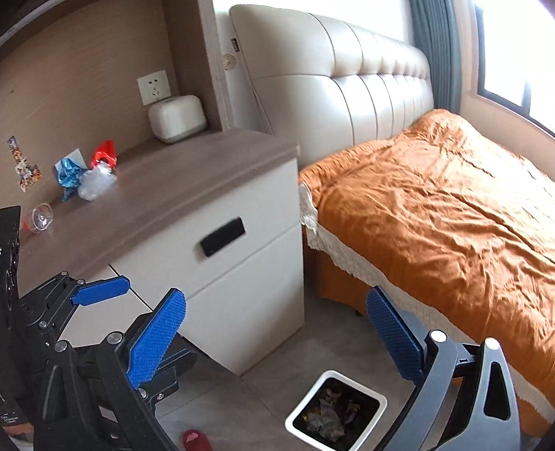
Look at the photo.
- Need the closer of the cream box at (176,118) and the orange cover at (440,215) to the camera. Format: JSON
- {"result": "cream box"}
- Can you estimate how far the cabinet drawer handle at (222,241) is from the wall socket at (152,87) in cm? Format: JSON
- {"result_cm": 48.5}
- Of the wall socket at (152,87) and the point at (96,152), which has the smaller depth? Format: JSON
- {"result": "point at (96,152)"}
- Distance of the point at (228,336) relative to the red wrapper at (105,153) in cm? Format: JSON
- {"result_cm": 49.6}
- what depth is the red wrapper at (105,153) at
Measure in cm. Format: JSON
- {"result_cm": 34.5}
